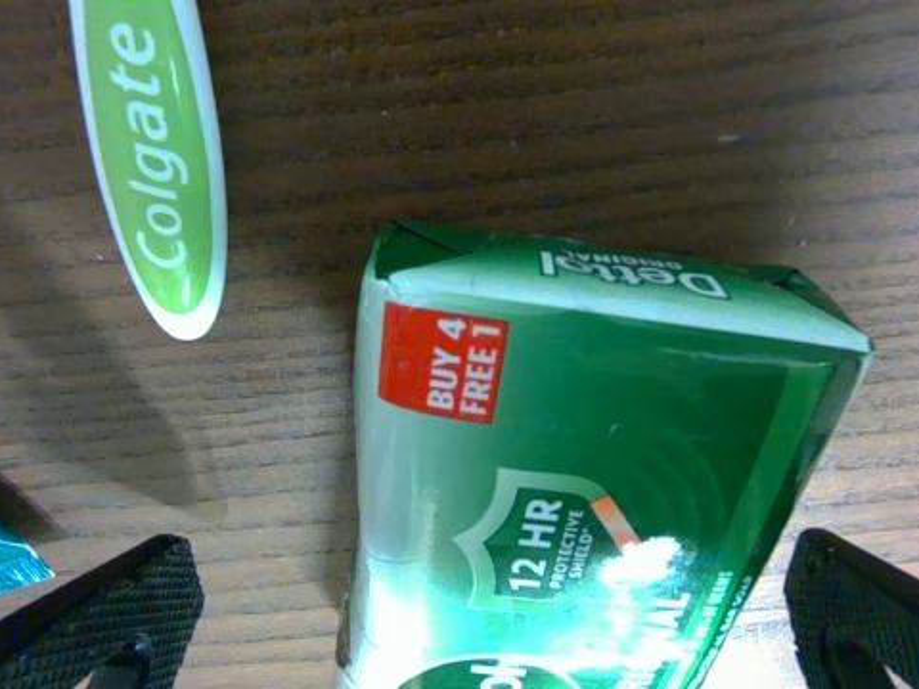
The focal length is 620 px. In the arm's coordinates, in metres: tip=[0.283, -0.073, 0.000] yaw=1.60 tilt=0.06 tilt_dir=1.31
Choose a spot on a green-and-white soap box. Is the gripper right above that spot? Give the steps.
Green-and-white soap box: pixel (598, 500)
Spot straight below the gripper: (471, 565)
Error right in the image ≈ 0.013 m
Error up in the image ≈ 0.028 m
Image right, in the arm's axes = (cos(yaw), sin(yaw)) = (cos(1.60), sin(1.60)) = (-0.029, 1.000)
Image up, in the arm's axes = (-sin(yaw), cos(yaw)) = (-1.000, -0.029)
Move = error right · image right + error up · image up = 0.013 · (-0.029, 1.000) + 0.028 · (-1.000, -0.029) = (-0.028, 0.012) m
Target = tip + move = (0.283, -0.073) + (-0.028, 0.012) = (0.255, -0.061) m
Length of the move = √((-0.028)² + 0.012²) = 0.030 m
Lined up (within 0.02 m)? 0.030 ≥ 0.02, so no
